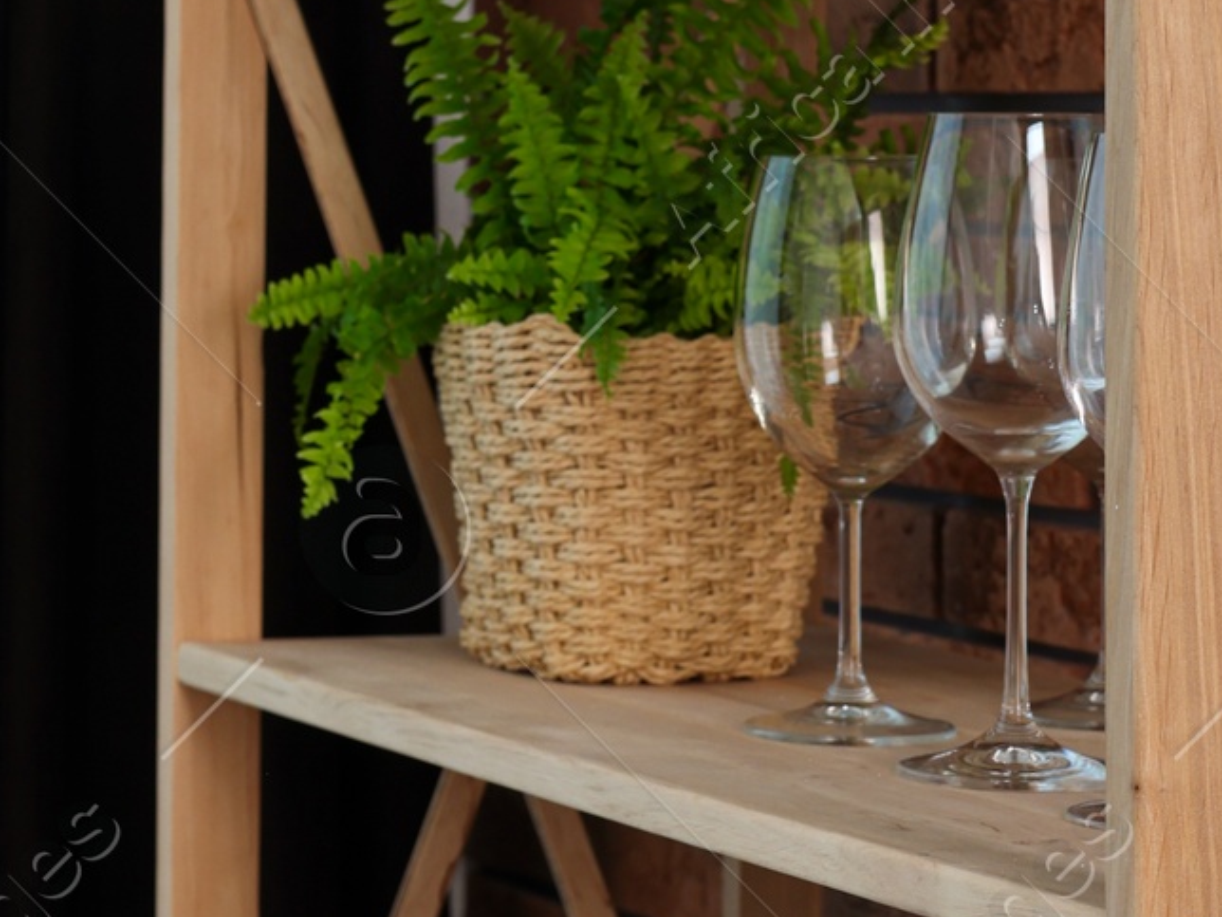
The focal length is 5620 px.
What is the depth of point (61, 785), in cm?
278.7
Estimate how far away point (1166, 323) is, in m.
1.821
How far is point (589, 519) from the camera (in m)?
2.290
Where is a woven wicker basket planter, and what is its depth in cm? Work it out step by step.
Position in the image: (621, 513)
Endpoints: (443, 340), (788, 667)
Span in pixels = √((788 - 443)² + (667 - 340)²) = 475 px
Physical span ≈ 19.4 cm
Distance = focal length × physical span / span in pixels = 5620 × 19.4 / 475 = 229.5 cm
